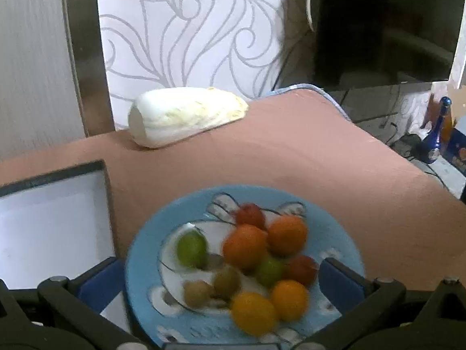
If you counted objects on each side of the photo's vertical midline, which side's count, right or left, would leave out the blue plate @ x=339, y=235? Left.
Would recording the width of the fruits in place of the width of the cabbage underestimate or overestimate the true width of the cabbage? Underestimate.
If the fruits and the cabbage were lined up directly in front of the lens without changing how far each is from it, which would be at least partly hidden, the fruits or the cabbage? The cabbage.
Suppose a drawer is sized exactly for the fruits. Could the cabbage go in it? No.
Assuming grippers parked at each side edge of the image and the closer one picks things up, will the right gripper pick up the open box @ x=36, y=228? No.
